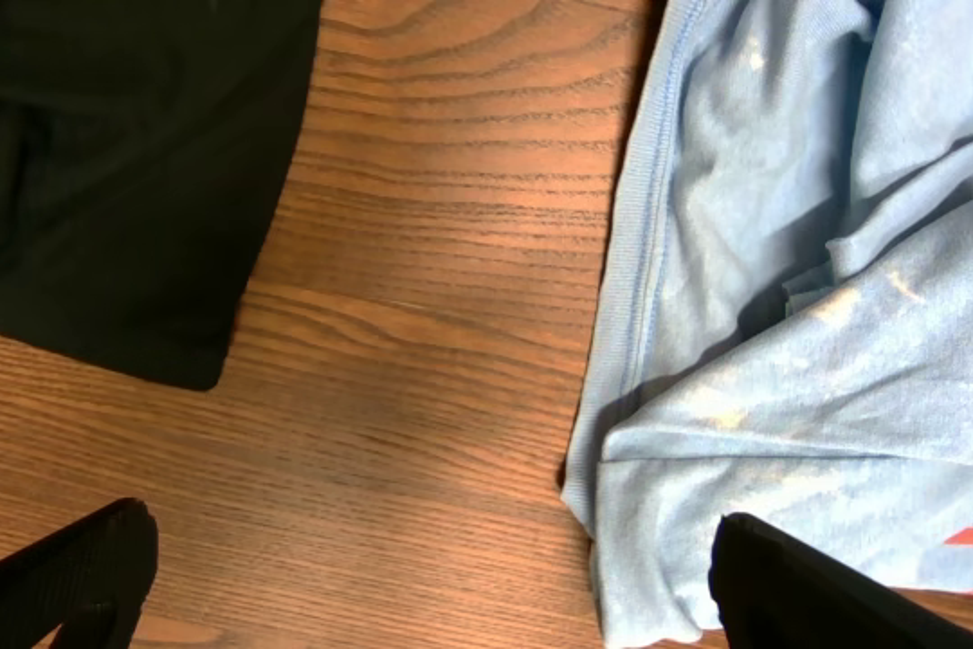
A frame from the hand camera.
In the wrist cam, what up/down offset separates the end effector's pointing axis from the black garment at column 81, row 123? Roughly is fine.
5 cm up

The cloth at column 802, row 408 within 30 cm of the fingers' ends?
yes

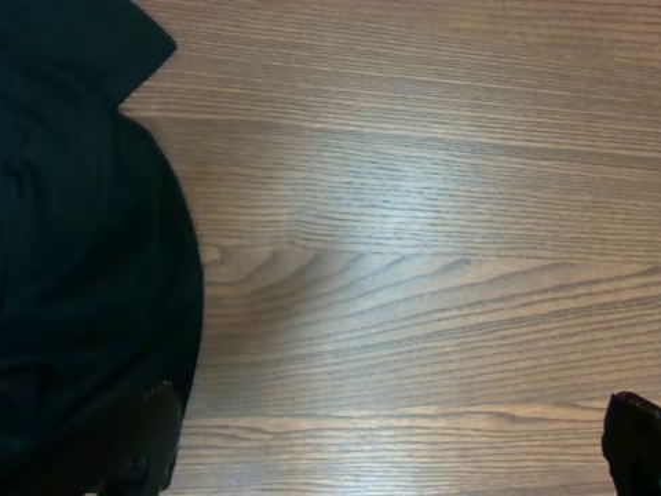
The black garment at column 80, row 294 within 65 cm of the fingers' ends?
yes

